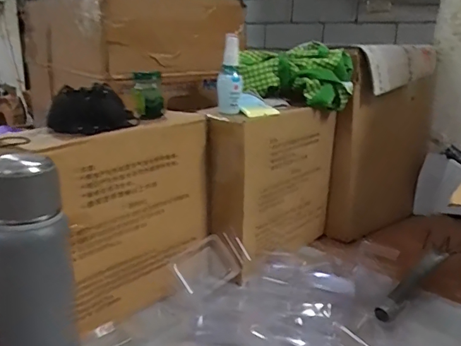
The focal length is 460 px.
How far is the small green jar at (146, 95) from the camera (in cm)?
66.8
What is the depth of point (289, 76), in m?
0.782
